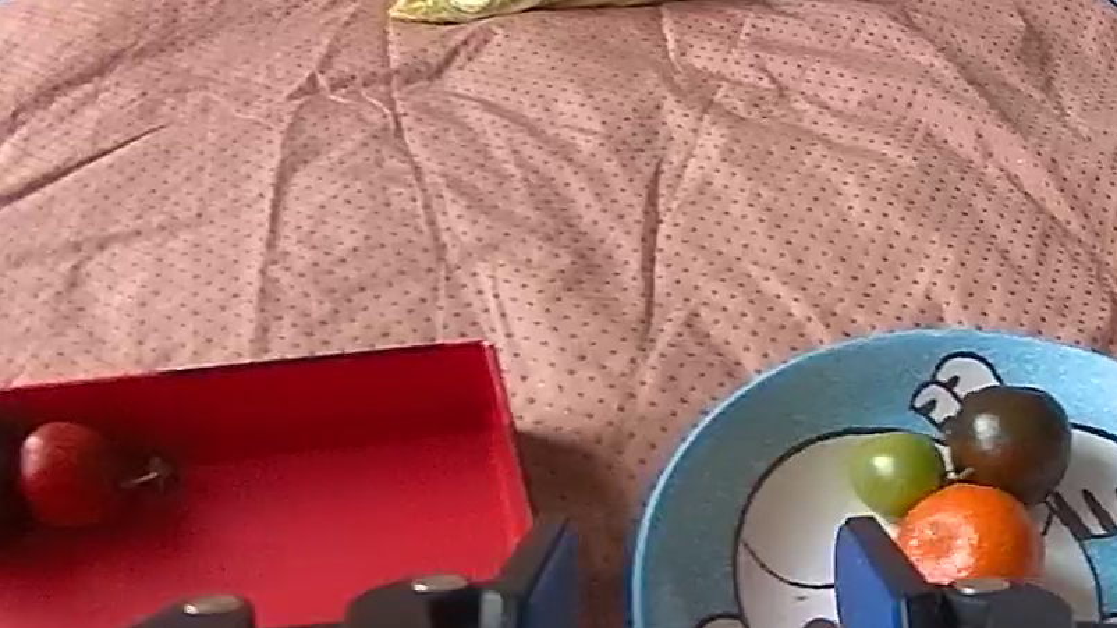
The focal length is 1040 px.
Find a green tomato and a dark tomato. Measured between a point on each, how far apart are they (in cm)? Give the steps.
Green tomato: pixel (896, 471), depth ~ 28.5 cm
Dark tomato: pixel (1011, 439), depth ~ 28.7 cm
Offset in the image plane ~ 3.5 cm
Depth offset = 28.7 - 28.5 = 0.2 cm
Straight-line distance = sqrt(offset in the image plane**2 + depth offset**2) = sqrt(3.5**2 + 0.2**2) = 3.5 cm
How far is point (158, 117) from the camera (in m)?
0.40
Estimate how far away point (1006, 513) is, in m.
0.25
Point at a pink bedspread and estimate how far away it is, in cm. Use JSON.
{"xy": [691, 185], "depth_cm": 40.1}
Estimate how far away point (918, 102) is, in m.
0.45
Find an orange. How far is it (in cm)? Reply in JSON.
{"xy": [970, 534], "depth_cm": 25.2}
